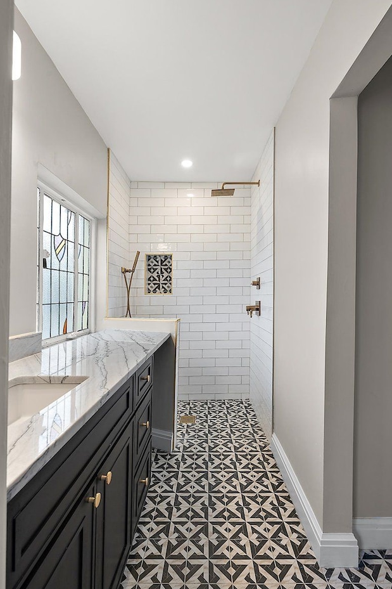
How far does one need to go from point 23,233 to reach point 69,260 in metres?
1.04

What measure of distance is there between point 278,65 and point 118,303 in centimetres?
265

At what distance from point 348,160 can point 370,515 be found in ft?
5.65

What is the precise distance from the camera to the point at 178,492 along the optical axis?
2.42m

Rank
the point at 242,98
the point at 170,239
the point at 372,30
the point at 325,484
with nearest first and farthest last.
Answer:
1. the point at 372,30
2. the point at 325,484
3. the point at 242,98
4. the point at 170,239

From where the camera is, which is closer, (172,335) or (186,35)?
(186,35)

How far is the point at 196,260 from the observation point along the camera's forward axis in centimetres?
458

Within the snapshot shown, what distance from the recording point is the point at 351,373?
181 centimetres

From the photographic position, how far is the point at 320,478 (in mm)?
1851

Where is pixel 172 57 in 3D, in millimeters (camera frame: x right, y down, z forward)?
(-133, -1344, 2191)

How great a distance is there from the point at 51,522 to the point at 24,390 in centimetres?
70

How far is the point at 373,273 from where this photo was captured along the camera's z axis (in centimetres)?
190

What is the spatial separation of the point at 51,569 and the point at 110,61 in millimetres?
2399

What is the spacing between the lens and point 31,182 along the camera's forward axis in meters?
2.04

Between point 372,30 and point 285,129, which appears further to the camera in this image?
point 285,129

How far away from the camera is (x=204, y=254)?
4.58 meters

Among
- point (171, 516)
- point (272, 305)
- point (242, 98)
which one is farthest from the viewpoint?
point (272, 305)

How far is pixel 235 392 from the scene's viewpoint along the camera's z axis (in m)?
4.56

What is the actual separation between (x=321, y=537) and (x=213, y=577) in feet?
1.73

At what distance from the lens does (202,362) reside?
4.56m

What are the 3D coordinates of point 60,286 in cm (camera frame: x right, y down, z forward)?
(-100, -6, 285)

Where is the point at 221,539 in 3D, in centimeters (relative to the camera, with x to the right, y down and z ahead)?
(13, 124, 197)

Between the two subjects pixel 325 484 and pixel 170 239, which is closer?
pixel 325 484
